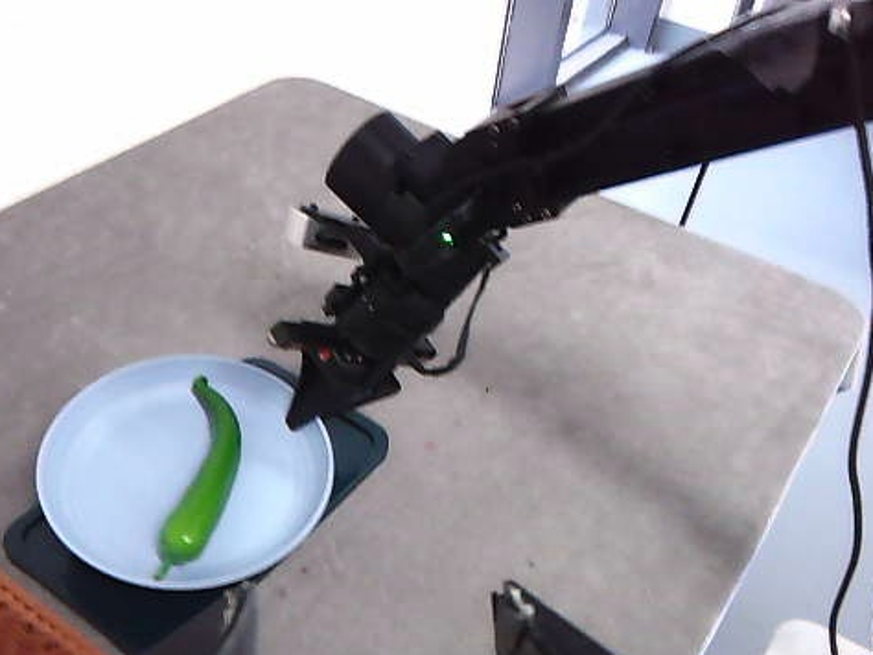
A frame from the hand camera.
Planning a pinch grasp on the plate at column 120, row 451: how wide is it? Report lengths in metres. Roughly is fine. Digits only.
0.21
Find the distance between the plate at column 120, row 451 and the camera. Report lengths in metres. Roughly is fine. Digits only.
0.65
